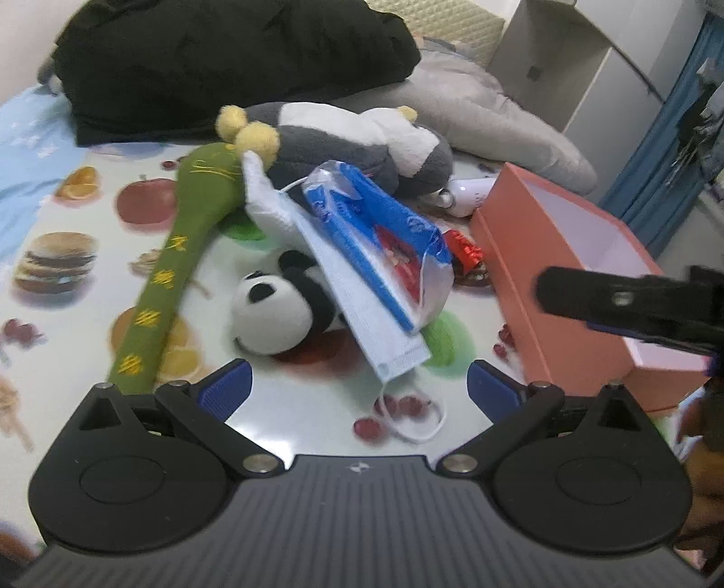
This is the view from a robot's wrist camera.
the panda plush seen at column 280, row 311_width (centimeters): 8
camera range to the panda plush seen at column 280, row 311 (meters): 0.22
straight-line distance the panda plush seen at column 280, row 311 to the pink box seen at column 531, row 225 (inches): 12
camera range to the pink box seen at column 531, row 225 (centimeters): 36
